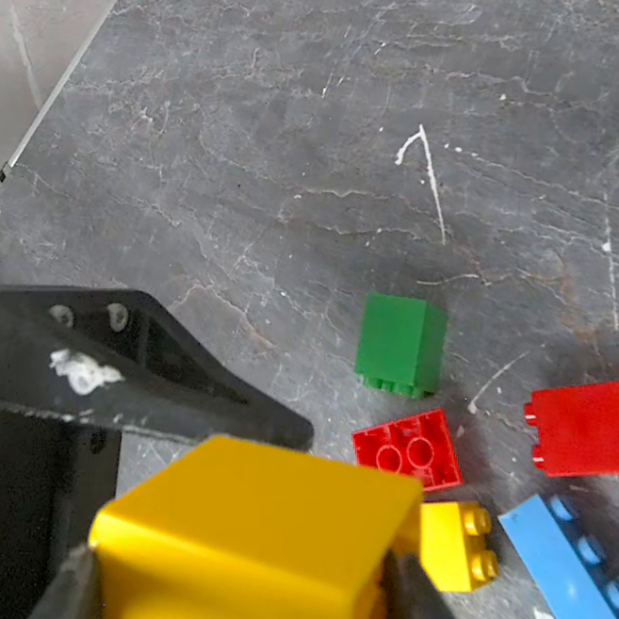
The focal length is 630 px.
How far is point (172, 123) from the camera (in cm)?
49.2
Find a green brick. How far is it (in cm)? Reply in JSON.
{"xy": [404, 324], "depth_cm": 30.6}
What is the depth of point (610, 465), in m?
0.242
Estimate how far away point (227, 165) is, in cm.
44.6
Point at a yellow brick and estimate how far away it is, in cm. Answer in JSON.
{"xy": [454, 524], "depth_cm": 26.7}
